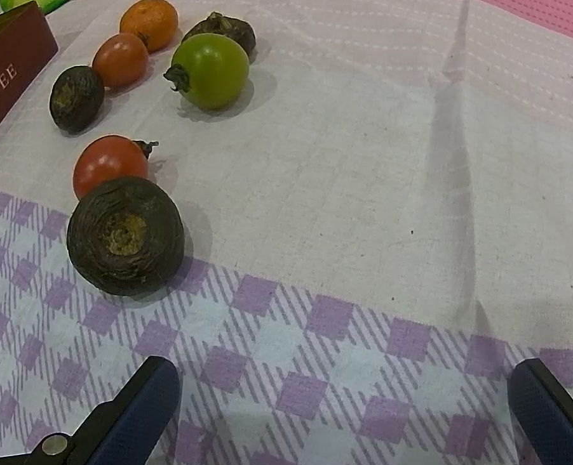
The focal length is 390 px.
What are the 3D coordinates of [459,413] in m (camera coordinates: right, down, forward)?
(0.049, 0.053, 0.098)

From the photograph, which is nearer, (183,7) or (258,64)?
(258,64)

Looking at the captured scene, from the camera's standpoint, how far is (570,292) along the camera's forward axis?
11.2 cm

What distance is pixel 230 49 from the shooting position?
0.527 ft

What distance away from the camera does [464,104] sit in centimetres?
16.5

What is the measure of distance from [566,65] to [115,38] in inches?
10.63

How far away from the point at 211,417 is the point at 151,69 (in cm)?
19.3

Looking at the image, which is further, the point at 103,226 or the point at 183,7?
the point at 183,7

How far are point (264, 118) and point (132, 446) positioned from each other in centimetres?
14.2

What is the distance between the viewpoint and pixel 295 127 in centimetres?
16.8

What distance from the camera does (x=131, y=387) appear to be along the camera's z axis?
0.296ft

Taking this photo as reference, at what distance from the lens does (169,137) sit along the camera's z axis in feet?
0.572

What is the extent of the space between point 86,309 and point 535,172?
189 mm

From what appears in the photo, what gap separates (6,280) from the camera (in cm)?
14.4

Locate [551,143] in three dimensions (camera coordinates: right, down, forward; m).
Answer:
(0.121, -0.044, 0.149)

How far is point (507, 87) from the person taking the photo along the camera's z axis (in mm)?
171

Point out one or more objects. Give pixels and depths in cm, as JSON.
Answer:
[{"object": "green tomato", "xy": [210, 72], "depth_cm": 15.9}]
